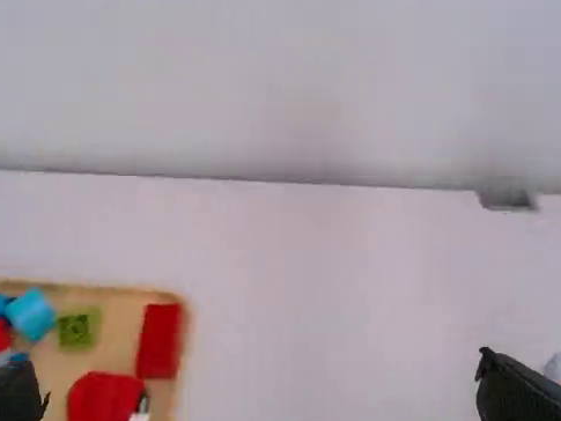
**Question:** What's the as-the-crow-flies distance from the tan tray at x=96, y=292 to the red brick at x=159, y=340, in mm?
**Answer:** 100 mm

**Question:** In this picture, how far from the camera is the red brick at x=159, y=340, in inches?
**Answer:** 15.7 in

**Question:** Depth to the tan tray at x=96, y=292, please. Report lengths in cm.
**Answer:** 45.5 cm

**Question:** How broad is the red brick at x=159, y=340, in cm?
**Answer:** 3.8 cm

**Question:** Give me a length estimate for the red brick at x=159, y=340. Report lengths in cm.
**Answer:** 6.7 cm

